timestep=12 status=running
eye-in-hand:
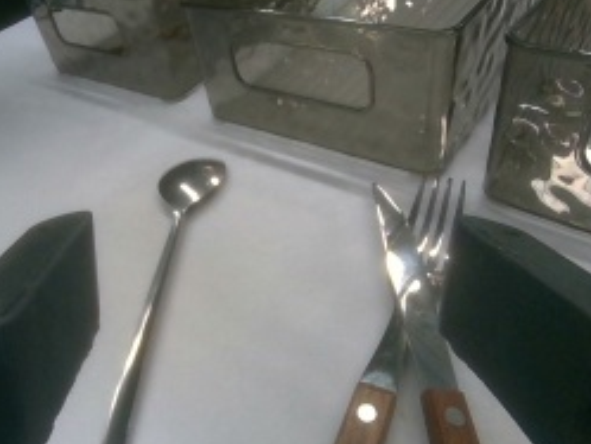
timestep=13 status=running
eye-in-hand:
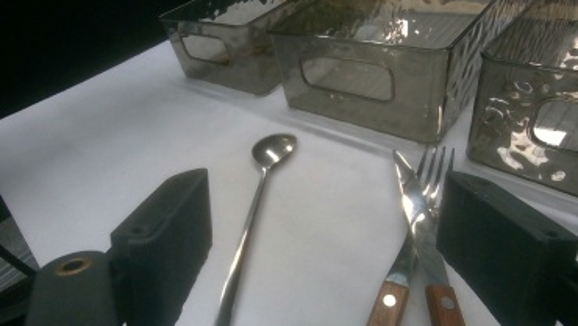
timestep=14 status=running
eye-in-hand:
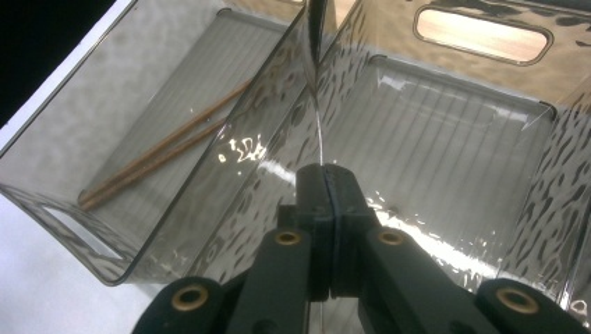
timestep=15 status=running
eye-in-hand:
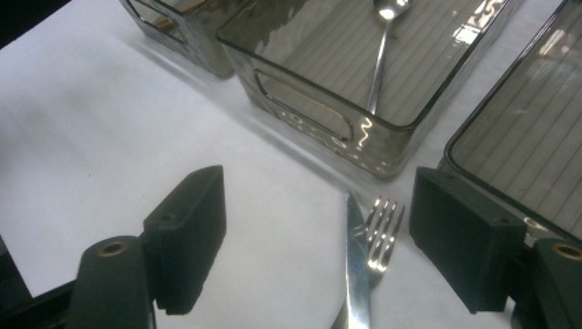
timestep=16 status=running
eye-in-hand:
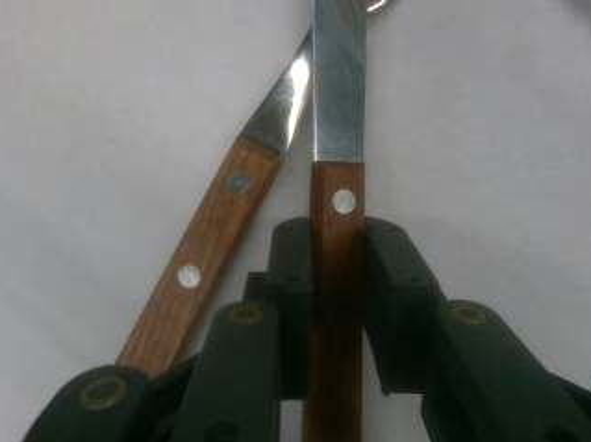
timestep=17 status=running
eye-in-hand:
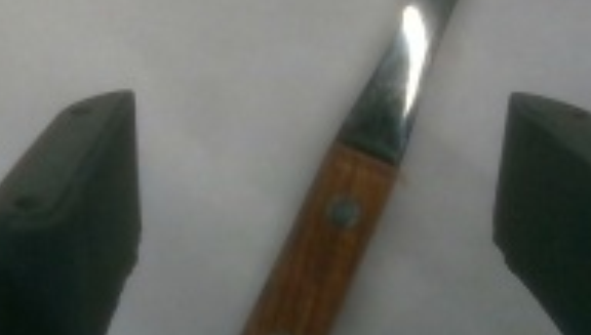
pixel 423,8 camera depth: 131 mm
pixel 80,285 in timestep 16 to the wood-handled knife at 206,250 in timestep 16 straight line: 45 mm
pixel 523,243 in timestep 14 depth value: 181 mm
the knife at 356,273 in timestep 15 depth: 197 mm
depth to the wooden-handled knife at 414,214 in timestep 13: 205 mm
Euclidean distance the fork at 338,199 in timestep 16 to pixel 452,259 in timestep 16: 51 mm
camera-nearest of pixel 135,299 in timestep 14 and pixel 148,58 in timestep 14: pixel 135,299 in timestep 14
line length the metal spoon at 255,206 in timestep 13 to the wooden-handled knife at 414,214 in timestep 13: 107 mm
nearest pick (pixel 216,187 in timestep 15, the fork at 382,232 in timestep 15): pixel 216,187 in timestep 15
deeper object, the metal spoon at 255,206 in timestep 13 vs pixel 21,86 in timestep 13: pixel 21,86 in timestep 13
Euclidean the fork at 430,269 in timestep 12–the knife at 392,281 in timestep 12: 17 mm
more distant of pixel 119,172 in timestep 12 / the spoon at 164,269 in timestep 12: pixel 119,172 in timestep 12
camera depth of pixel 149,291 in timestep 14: 239 mm
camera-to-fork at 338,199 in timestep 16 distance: 82 mm
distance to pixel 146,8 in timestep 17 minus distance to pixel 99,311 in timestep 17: 55 mm
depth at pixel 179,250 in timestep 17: 136 mm
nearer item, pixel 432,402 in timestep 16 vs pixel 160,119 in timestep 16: pixel 432,402 in timestep 16
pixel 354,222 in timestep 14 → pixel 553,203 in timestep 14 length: 157 mm
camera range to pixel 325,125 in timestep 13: 300 mm
